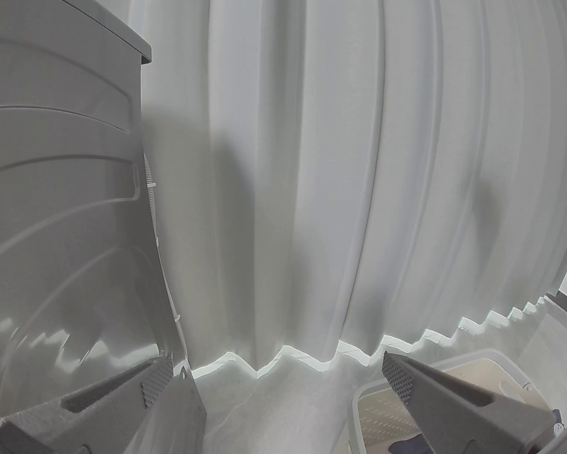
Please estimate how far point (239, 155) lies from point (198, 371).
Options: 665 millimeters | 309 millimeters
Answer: 665 millimeters
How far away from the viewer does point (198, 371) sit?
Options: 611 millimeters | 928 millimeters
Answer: 611 millimeters
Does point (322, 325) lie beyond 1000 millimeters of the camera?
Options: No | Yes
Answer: No
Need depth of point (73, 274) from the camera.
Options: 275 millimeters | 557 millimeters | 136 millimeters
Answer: 136 millimeters
